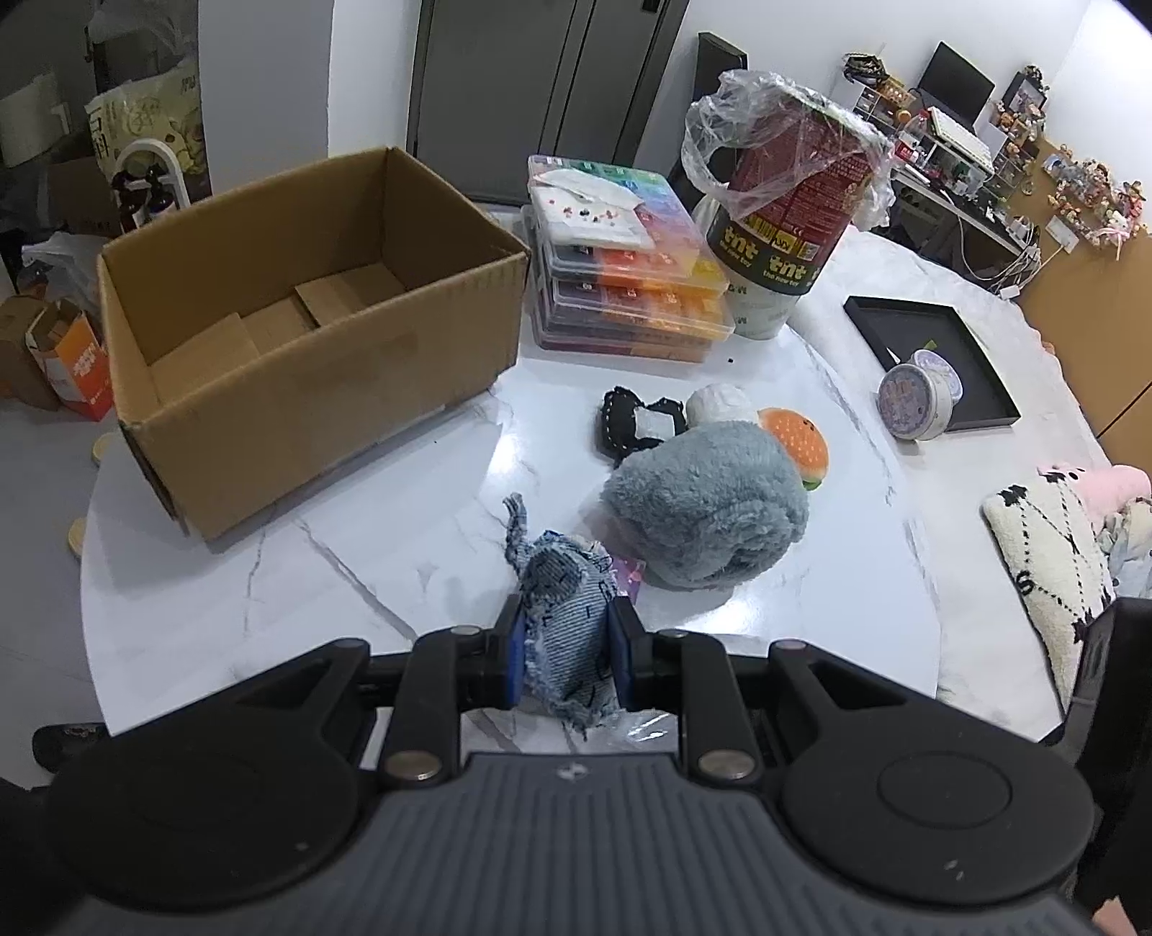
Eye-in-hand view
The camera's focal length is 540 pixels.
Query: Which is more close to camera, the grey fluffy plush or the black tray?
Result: Of the grey fluffy plush and the black tray, the lower depth value goes to the grey fluffy plush.
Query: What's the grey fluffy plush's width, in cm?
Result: Width-wise, the grey fluffy plush comes in at 8.8cm.
